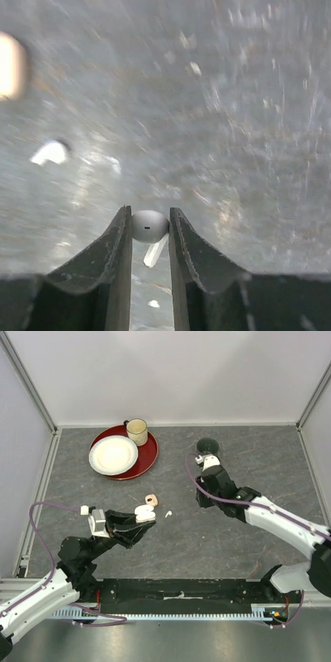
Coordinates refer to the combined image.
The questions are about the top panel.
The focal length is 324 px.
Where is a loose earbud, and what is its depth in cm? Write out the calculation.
Location: (49, 152)
Edges: (35, 152), (71, 150)
Span in pixels = sqrt((71 - 35)^2 + (152 - 150)^2) = 36 px
Real span ≈ 3.2 cm
Depth = focal length * real span / span in pixels = 324 * 3.2 / 36 = 28.8 cm
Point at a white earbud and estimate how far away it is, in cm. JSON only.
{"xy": [150, 225], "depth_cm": 13.2}
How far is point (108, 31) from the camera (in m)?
0.27
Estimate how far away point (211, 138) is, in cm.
26.8
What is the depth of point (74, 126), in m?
0.28
